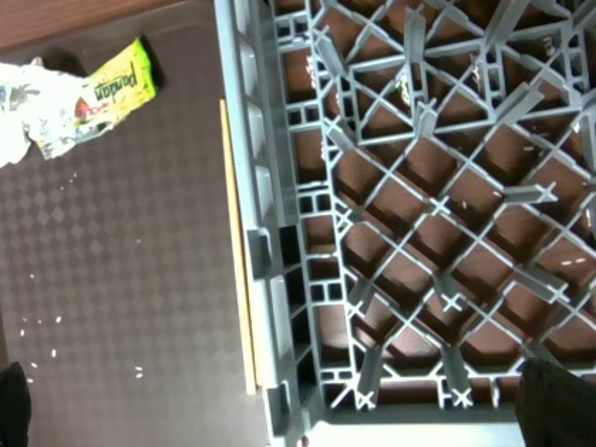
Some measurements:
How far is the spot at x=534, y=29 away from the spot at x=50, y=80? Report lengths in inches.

14.9 in.

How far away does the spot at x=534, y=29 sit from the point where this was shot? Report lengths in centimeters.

31.0 cm.

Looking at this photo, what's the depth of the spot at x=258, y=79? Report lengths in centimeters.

30.4 cm.

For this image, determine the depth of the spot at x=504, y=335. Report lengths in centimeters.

33.1 cm.

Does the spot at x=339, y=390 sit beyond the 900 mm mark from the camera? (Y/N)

N.

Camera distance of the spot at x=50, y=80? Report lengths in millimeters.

390 mm.

